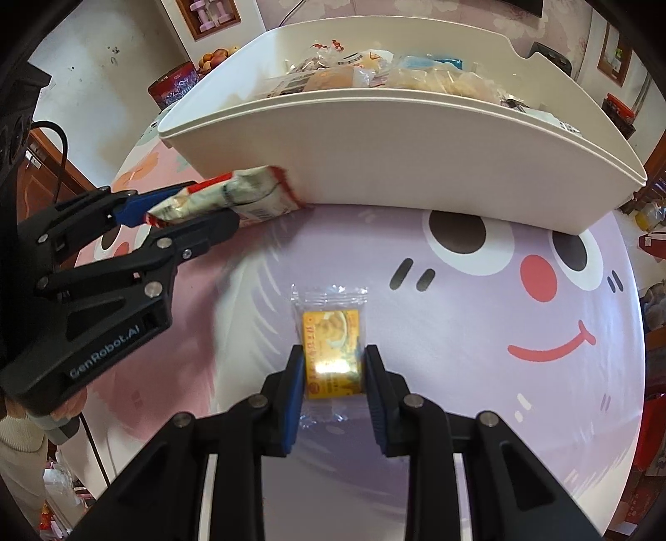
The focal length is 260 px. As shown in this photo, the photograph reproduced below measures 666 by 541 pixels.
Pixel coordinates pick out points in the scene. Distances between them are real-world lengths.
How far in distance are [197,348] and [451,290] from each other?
15.9cm

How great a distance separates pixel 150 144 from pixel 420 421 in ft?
1.52

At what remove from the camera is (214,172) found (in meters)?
0.13

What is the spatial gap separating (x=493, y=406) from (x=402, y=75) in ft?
0.68

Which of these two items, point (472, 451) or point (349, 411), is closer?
point (472, 451)

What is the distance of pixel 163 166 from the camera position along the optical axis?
233mm

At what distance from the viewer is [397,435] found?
67mm

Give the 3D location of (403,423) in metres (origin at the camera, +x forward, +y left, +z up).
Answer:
(0.072, -0.023, -0.045)

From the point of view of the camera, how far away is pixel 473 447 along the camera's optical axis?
6.1cm

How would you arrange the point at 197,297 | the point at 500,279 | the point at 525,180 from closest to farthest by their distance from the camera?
the point at 525,180 < the point at 500,279 < the point at 197,297

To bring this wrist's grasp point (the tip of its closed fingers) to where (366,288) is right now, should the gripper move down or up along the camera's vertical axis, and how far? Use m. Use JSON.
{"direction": "up", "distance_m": 0.035}

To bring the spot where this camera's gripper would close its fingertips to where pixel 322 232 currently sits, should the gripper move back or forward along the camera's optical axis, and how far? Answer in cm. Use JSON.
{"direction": "forward", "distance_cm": 2.8}

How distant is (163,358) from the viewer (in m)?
0.14

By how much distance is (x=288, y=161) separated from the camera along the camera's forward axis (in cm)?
12.1

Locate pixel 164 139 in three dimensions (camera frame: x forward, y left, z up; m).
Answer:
(0.101, 0.095, 0.082)

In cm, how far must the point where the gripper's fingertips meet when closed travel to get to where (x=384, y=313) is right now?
3.5

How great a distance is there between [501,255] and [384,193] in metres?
0.08

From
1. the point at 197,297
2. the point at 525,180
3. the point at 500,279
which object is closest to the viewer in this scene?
the point at 525,180

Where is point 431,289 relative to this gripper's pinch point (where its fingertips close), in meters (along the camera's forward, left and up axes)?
(0.005, -0.053, 0.035)

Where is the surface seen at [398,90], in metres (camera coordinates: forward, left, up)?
(0.074, -0.025, 0.076)

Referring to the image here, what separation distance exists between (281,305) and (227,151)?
0.09 metres

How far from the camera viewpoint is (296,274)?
150 millimetres

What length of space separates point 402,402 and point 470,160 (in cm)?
11.0

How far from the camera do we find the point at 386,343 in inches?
5.04

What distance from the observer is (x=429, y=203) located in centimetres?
14.1

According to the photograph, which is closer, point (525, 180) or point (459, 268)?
point (525, 180)
